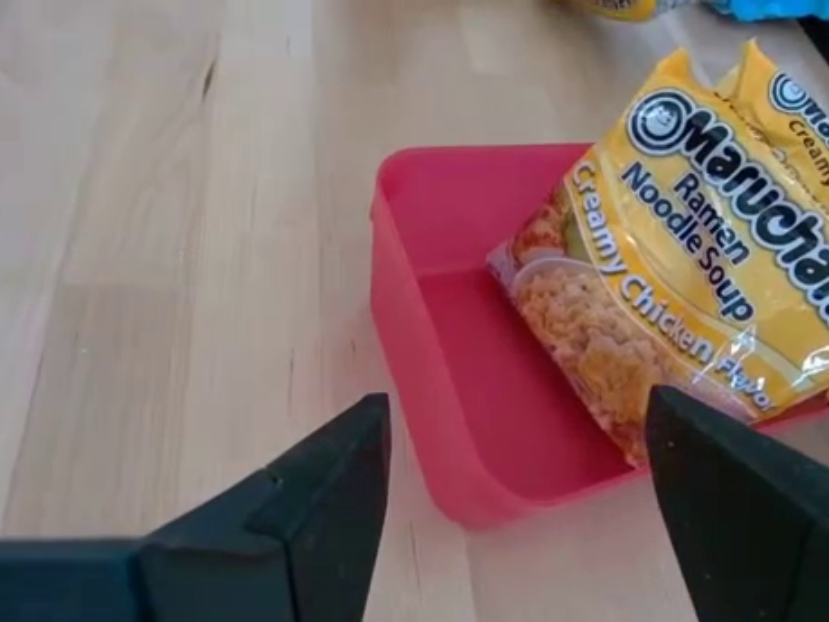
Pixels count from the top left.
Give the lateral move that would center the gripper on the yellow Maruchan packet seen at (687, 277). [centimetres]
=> Right 6.8 centimetres
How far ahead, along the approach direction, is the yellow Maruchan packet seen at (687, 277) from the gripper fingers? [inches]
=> 3.8 inches
